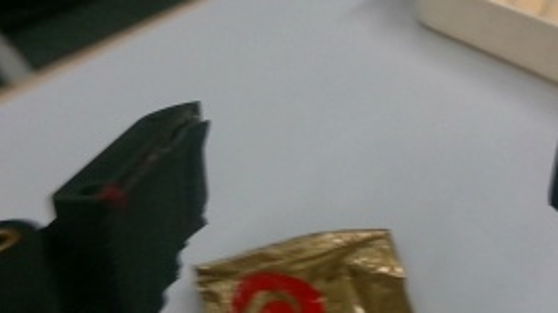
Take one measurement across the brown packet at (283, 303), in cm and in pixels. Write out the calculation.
Actual size ≈ 8.9 cm
Edges: (204, 308), (405, 297)
Apparent size = √((405 - 204)² + (308 - 297)²) = 201 px
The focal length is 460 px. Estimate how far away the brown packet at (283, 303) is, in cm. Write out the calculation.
Depth = focal length · actual size / apparent size = 460 · 8.9 / 201 = 20.4 cm
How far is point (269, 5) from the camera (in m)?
0.420
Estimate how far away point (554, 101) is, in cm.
31.5
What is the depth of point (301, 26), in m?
0.394
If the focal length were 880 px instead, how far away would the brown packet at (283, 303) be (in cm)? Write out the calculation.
Depth = focal length · actual size / apparent size = 880 · 8.9 / 201 = 39.0 cm
